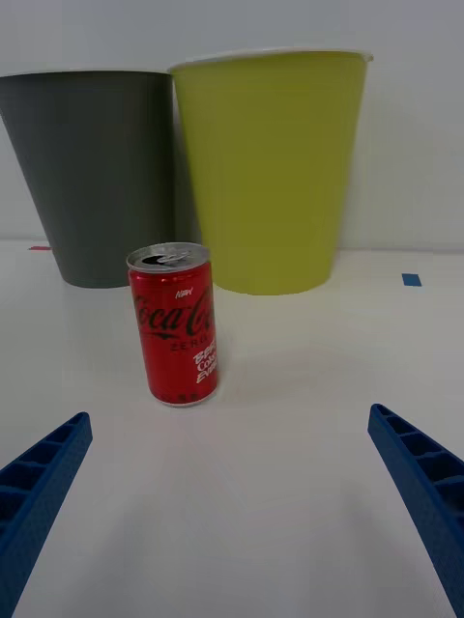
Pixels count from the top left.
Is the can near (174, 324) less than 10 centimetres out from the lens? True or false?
False

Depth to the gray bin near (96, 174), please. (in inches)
15.6 inches

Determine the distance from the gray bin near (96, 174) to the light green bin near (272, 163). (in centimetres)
18.5 centimetres

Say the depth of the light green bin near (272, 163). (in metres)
0.349 metres

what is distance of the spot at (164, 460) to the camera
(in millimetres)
224 millimetres

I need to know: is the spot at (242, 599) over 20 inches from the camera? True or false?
False

